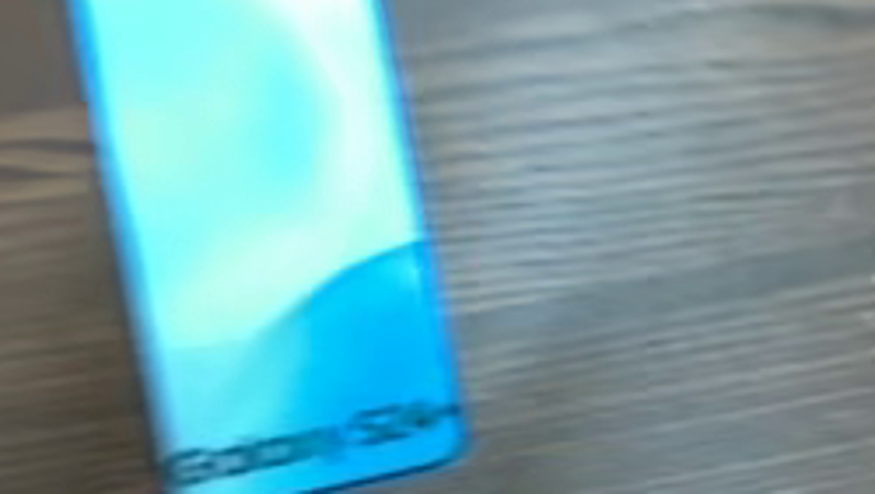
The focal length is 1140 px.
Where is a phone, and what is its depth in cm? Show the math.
Position in the image: (250, 117)
Edges: (109, 214), (411, 156)
Size in pixels = sqrt((411 - 109)^2 + (214 - 156)^2) = 308 px
Actual size ≈ 7.6 cm
Distance from the camera = focal length * actual size / size in pixels = 1140 * 7.6 / 308 = 28.1 cm
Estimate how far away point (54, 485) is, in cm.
28.4
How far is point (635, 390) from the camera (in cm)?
30.0
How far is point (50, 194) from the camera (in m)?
0.287
